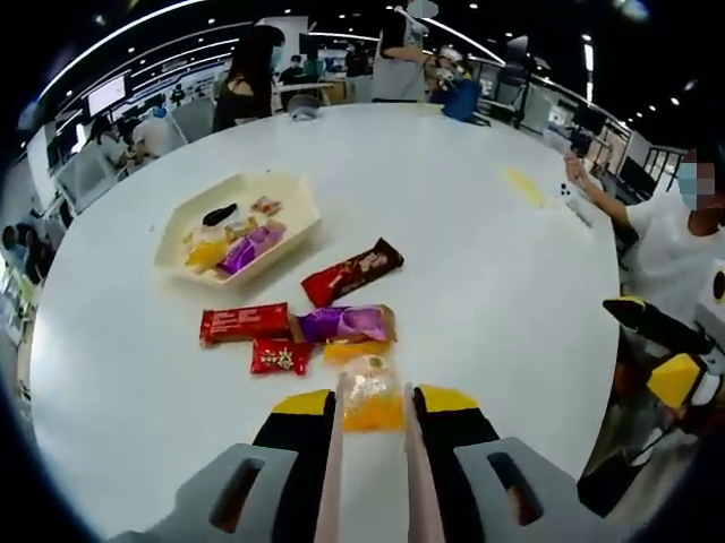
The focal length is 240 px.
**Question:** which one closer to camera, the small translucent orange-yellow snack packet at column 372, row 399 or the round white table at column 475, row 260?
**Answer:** small translucent orange-yellow snack packet

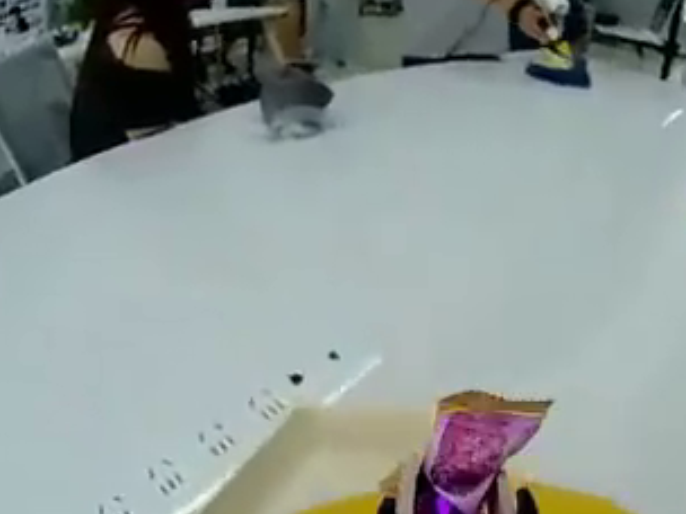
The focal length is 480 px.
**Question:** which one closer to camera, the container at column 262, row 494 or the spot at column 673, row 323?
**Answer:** container at column 262, row 494

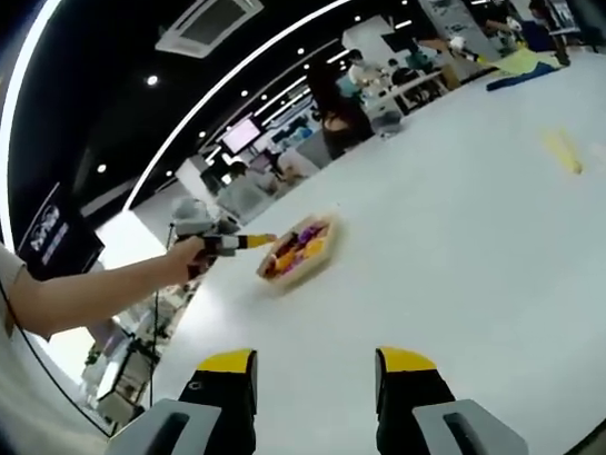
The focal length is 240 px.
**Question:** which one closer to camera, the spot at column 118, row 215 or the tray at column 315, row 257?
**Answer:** tray at column 315, row 257

